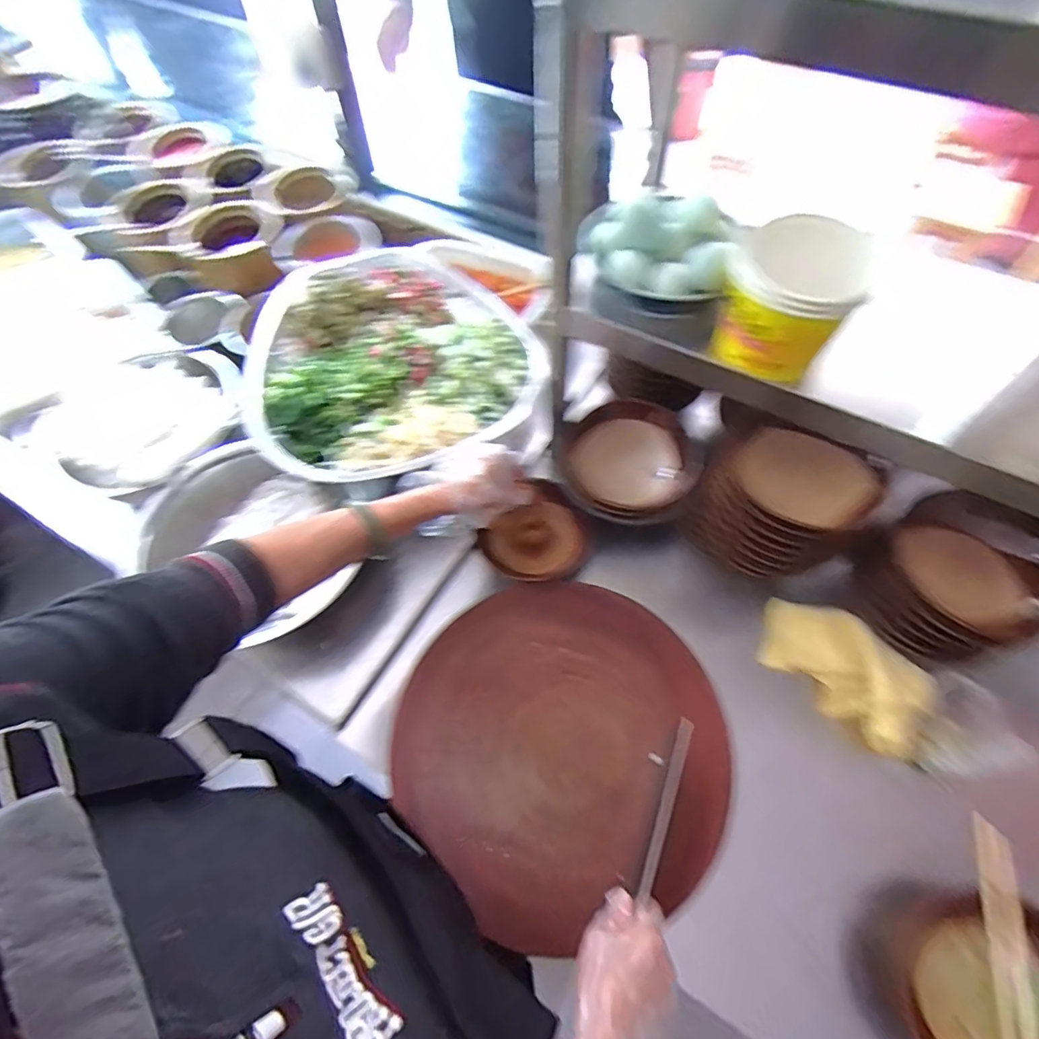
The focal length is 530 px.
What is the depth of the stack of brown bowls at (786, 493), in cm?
66.1
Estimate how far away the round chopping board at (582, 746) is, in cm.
60.3
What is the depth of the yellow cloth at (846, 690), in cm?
65.0
